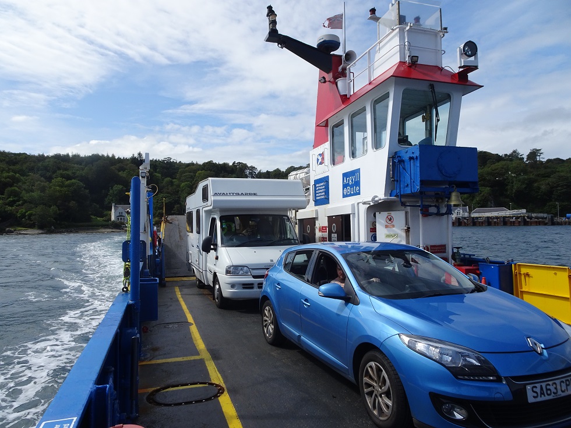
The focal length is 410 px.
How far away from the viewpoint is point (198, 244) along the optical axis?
10.9m

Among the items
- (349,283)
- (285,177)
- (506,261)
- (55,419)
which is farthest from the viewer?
(285,177)

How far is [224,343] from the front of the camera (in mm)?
6285

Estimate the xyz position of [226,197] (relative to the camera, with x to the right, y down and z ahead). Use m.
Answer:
(-1.29, -0.35, 8.96)

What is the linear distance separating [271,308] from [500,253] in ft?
77.5

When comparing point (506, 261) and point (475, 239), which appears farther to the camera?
point (475, 239)

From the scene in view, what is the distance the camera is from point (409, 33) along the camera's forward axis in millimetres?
8859

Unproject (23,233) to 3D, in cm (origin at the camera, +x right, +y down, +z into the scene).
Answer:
(-4046, 306, 6362)

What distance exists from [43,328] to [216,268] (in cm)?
450

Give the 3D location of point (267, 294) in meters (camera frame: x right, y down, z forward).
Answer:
(-0.27, 1.20, 6.16)

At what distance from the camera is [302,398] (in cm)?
425

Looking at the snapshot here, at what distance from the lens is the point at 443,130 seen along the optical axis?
30.1 feet

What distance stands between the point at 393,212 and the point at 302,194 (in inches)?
85.1

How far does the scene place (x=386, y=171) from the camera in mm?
8805

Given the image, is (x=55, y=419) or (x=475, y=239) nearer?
(x=55, y=419)

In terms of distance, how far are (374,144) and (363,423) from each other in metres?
6.69

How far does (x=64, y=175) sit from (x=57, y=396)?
7855cm

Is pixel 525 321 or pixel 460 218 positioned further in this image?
pixel 460 218

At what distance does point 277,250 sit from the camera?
882cm

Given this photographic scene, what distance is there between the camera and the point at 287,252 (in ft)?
19.9

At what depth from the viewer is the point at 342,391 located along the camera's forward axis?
4395mm

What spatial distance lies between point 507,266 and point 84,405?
7346mm

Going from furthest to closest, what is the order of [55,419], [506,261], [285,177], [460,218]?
1. [460,218]
2. [285,177]
3. [506,261]
4. [55,419]
